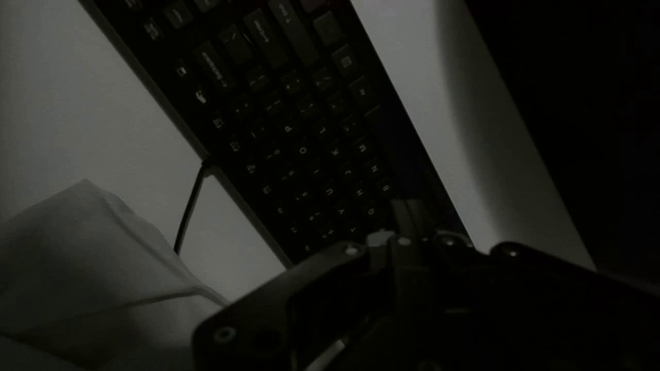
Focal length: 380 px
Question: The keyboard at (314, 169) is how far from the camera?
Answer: 28 cm.

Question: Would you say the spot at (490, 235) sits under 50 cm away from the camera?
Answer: Yes.

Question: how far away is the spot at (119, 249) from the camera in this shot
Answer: 26 cm.

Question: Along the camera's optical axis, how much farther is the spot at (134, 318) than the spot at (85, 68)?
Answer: 4 cm.

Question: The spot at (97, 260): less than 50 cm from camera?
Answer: Yes.

